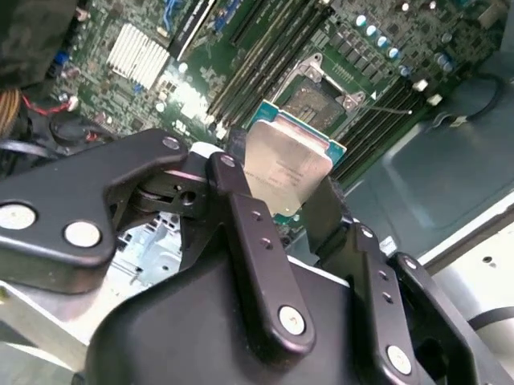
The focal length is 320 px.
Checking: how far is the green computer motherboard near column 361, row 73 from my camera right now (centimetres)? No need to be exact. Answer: 29 centimetres
